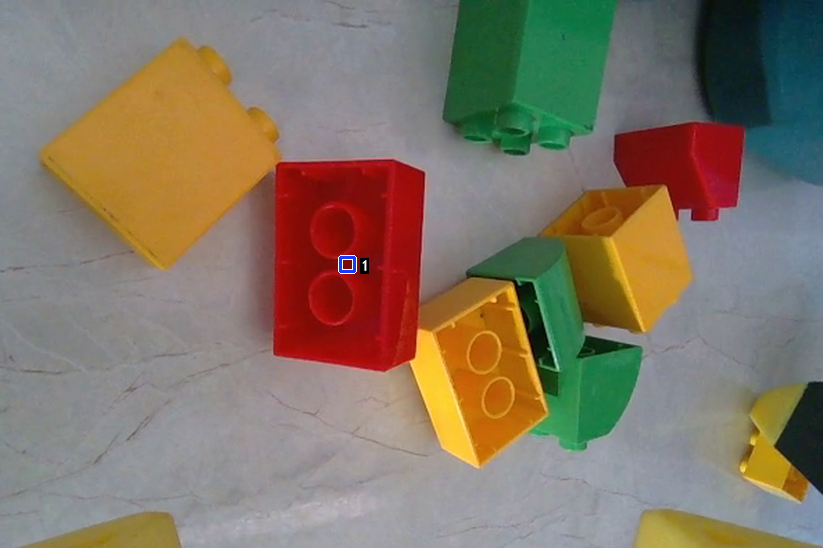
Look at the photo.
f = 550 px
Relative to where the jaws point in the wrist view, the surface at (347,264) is 3.0 centimetres up.
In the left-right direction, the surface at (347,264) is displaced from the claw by 1.3 centimetres to the left.
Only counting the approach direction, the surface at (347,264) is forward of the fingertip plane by 5.6 centimetres.
